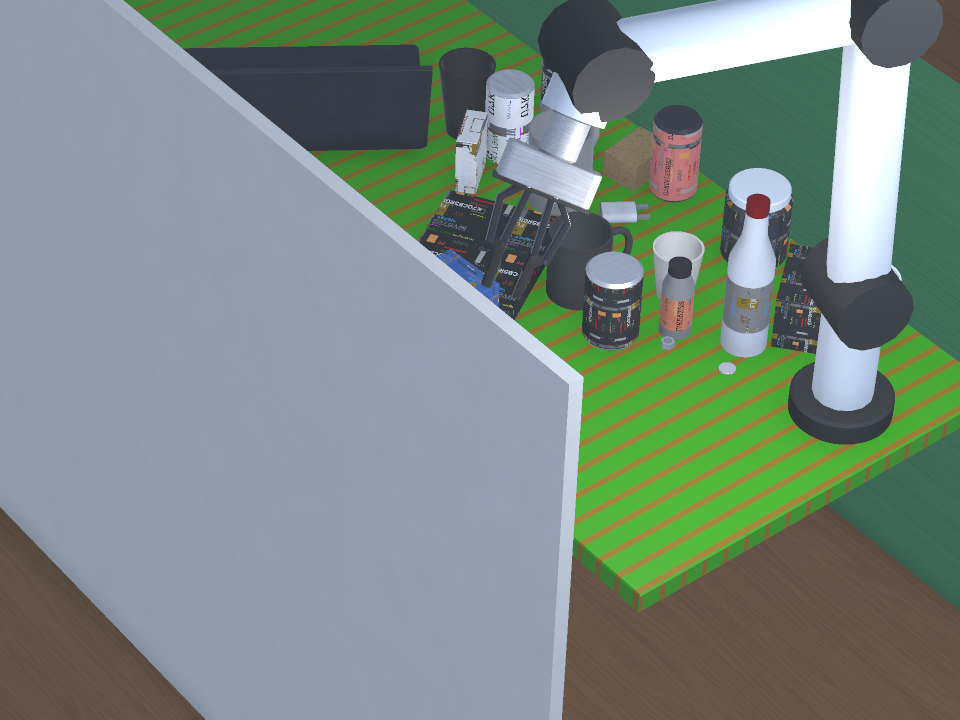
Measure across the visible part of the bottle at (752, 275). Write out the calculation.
Actual size ~ 5.9 cm
Endpoints: (727, 273), (773, 277)
Apparent size = sqrt((773 - 727)**2 + (277 - 273)**2) = 46 px
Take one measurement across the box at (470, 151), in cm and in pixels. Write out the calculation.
Actual size ~ 11.3 cm
Endpoints: (469, 193), (472, 110)
Apparent size = sqrt((472 - 469)**2 + (193 - 110)**2) = 83 px
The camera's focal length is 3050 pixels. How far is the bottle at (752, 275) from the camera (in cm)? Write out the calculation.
Distance = focal length * actual size / apparent size = 3050 * 5.9 / 46 = 391.2 cm
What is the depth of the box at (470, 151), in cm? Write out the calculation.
Distance = focal length * actual size / apparent size = 3050 * 11.3 / 83 = 415.2 cm
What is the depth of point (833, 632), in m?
4.615
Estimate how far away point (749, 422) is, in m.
3.828
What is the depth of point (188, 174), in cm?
377.3
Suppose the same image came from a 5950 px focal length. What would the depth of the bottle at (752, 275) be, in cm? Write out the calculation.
Distance = focal length * actual size / apparent size = 5950 * 5.9 / 46 = 763.2 cm
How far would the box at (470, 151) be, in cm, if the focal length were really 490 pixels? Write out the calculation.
Distance = focal length * actual size / apparent size = 490 * 11.3 / 83 = 66.7 cm
